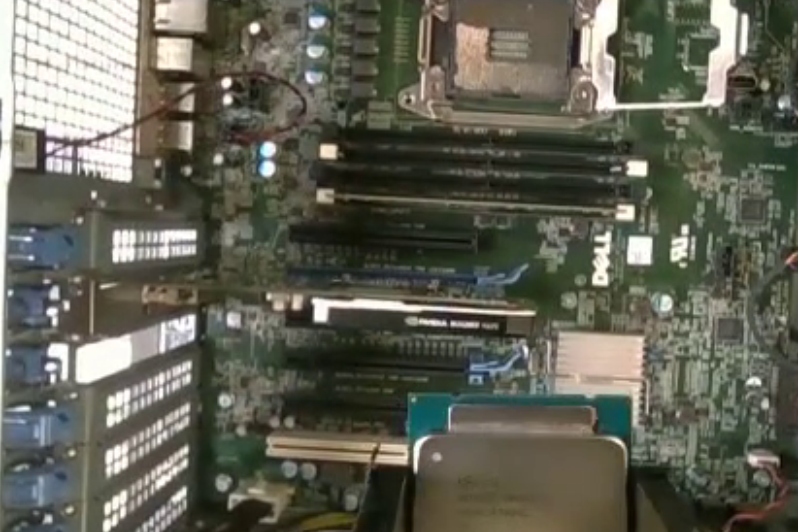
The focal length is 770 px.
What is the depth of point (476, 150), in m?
0.369
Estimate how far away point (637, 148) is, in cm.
37.0
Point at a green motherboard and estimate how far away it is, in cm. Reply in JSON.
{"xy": [499, 167], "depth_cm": 36.8}
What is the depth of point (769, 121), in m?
0.370
